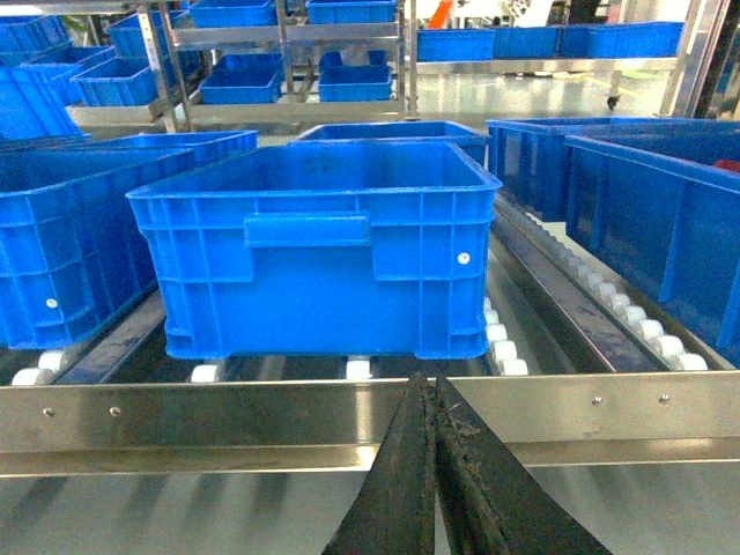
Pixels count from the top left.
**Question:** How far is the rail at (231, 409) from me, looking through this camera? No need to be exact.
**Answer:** About 39 centimetres.

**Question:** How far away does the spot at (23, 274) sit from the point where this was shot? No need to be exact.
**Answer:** About 44 centimetres.

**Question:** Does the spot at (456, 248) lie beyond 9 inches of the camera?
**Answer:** Yes.

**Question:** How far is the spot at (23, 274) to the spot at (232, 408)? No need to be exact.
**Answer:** About 25 centimetres.

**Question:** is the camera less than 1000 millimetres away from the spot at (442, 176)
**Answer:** Yes.

